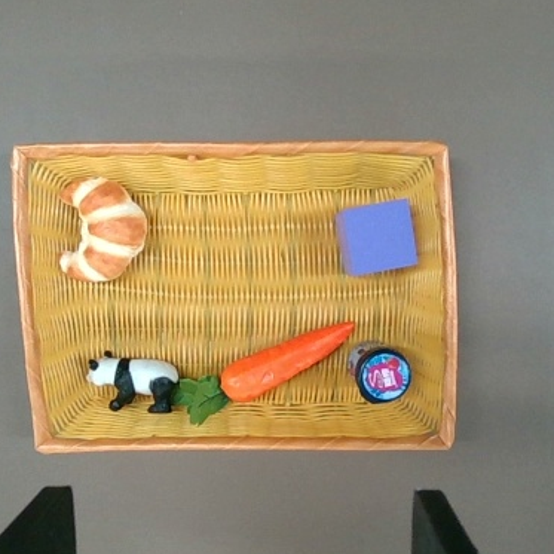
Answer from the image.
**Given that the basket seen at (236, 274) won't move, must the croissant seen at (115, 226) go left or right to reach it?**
right

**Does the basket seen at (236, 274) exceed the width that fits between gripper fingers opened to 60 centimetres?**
no

